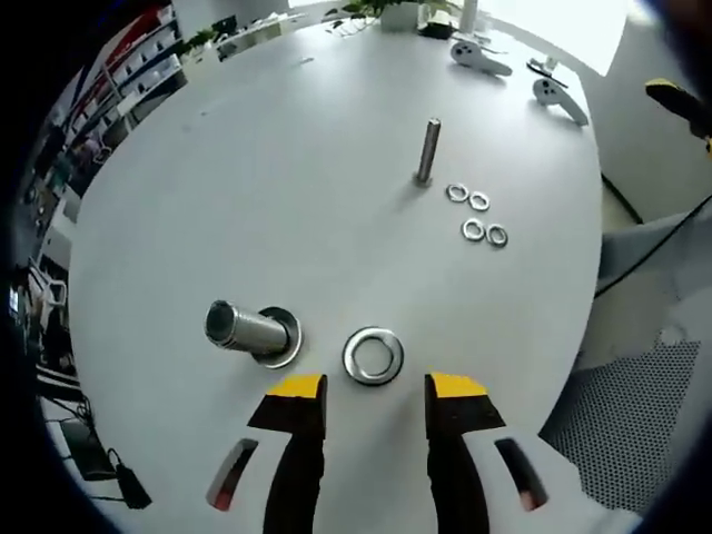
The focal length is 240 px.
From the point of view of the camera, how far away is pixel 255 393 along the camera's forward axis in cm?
12.4

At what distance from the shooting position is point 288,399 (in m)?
0.079

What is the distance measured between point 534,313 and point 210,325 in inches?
7.56

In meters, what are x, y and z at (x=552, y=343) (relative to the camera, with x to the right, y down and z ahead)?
(0.132, 0.053, 0.130)

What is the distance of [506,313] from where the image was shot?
140 millimetres

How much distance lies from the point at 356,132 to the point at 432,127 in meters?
0.109

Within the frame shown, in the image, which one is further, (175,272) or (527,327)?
(175,272)

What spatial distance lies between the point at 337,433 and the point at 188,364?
0.403ft

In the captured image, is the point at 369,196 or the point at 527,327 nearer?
the point at 527,327

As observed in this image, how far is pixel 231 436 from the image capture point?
11.0 centimetres

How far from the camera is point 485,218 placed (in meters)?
0.168

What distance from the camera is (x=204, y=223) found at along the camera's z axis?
17.4 cm

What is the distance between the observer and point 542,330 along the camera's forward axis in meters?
0.134

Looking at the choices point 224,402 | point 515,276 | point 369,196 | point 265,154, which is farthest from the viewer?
point 265,154

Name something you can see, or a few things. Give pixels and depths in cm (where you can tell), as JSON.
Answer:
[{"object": "large steel washer", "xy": [374, 356], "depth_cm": 13.3}, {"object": "table", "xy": [278, 167], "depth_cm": 19.3}, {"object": "mesh chair", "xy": [634, 379]}, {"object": "thin threaded stud", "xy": [426, 151], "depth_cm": 14.8}]

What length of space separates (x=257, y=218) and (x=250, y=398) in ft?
0.446

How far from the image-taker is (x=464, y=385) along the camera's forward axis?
87 mm

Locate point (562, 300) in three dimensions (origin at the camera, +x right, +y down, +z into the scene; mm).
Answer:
(151, 23, 141)
